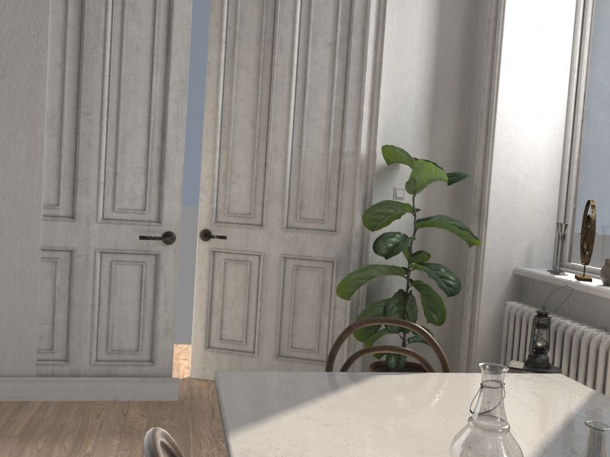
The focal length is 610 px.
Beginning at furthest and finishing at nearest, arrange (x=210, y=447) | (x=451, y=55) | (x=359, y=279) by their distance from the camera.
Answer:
(x=451, y=55), (x=359, y=279), (x=210, y=447)

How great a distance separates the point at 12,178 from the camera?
344 cm

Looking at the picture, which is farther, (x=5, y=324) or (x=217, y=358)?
(x=217, y=358)

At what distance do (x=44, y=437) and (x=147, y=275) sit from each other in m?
1.06

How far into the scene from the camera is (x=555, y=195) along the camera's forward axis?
3722 millimetres

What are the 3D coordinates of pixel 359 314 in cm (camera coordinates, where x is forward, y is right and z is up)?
(370, 33, -53)

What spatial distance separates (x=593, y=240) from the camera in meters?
3.08

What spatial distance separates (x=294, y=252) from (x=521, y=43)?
187 centimetres

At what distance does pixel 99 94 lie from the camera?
3521 millimetres

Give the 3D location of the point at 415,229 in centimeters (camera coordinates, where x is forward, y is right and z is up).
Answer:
(353, 64, 0)

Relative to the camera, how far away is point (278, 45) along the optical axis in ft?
12.9

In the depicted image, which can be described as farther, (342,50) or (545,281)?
(342,50)

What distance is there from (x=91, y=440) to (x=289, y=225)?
5.68 feet

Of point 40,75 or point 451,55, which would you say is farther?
point 451,55

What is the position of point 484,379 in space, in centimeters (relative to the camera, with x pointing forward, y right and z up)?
(113, 33, -28)

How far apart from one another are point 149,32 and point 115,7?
231 mm

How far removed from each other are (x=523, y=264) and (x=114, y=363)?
254cm

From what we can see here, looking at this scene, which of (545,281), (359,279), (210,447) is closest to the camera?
(210,447)

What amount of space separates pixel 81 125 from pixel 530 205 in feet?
8.86

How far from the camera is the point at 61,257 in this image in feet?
11.7

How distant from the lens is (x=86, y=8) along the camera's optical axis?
3.47 metres

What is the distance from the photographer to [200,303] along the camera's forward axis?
13.4 ft

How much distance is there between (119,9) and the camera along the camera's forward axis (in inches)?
139
